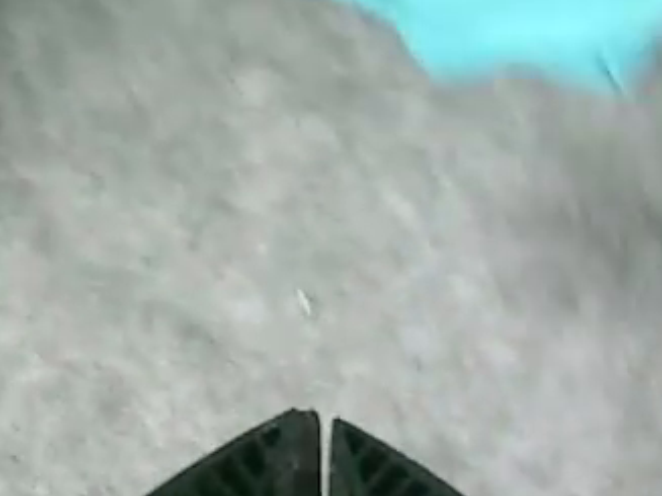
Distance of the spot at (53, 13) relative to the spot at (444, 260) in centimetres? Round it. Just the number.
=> 9
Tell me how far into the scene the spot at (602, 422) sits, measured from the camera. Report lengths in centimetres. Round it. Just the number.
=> 20
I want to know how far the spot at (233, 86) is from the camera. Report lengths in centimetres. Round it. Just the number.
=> 18
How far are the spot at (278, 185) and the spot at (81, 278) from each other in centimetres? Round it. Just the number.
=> 5
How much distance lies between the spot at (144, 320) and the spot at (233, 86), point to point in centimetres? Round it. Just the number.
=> 6
